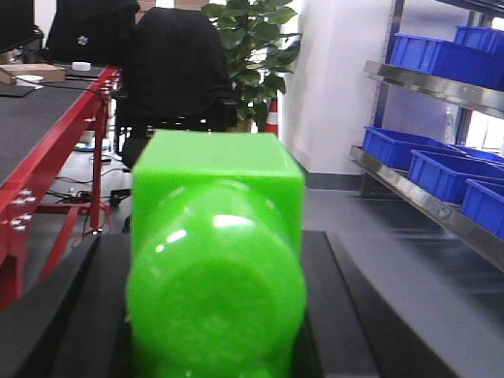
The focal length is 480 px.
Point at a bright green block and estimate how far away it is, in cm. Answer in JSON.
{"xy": [216, 255], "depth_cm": 7.7}
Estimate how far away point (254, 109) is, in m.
3.450
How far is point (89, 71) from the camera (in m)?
2.397
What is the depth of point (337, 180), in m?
3.270
